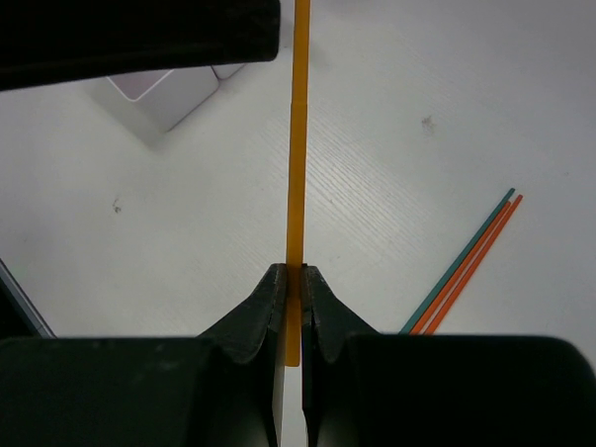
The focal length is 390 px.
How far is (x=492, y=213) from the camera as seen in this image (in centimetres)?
37.6

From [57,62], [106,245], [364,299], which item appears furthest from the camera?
[106,245]

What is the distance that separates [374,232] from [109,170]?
31.3cm

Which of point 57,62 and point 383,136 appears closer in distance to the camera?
point 57,62

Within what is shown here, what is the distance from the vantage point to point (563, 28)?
0.42 m

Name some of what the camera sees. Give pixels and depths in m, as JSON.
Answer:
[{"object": "white translucent plastic box", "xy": [173, 90], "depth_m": 0.409}, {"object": "table", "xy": [395, 102], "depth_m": 0.422}]

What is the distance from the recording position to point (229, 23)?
0.231 feet

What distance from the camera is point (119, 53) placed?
66 mm

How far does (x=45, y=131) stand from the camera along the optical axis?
481mm

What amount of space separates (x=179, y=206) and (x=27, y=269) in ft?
0.62

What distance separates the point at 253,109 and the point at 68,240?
0.26 meters

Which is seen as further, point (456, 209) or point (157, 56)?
point (456, 209)

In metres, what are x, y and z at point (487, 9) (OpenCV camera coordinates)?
(0.215, -0.242, 0.436)

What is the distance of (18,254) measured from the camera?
440mm

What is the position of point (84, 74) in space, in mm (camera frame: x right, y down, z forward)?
(-37, -26, 66)

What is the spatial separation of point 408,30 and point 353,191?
0.21 metres

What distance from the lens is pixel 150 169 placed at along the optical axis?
444 millimetres

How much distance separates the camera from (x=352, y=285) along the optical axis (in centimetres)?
37.9
